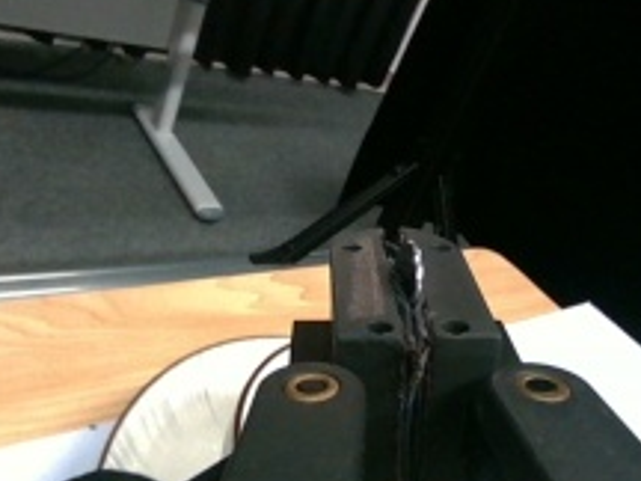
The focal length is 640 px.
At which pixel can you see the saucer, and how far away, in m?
(179, 423), 0.243 m

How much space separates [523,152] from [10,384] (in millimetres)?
1191

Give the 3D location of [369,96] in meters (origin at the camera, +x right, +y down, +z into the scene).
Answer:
(0.211, -0.612, 2.769)

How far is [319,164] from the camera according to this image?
203.9 centimetres

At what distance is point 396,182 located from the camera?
4.804 ft

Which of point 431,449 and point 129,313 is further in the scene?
point 129,313

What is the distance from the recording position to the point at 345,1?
2370 mm

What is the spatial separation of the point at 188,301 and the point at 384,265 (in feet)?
0.895

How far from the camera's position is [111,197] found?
1.499 meters

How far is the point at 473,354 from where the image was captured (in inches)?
3.15

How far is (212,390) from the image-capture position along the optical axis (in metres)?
0.256

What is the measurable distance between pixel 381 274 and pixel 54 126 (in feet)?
5.641

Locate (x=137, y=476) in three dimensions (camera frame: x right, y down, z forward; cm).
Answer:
(-1.7, 2.3, 6.1)

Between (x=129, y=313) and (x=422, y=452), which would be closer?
(x=422, y=452)

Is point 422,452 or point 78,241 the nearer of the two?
point 422,452

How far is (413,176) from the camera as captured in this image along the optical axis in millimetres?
1467

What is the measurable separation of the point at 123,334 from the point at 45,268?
1.001m

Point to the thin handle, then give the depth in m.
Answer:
(413, 298), 0.092 m

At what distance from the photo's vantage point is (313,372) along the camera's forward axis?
0.076 m
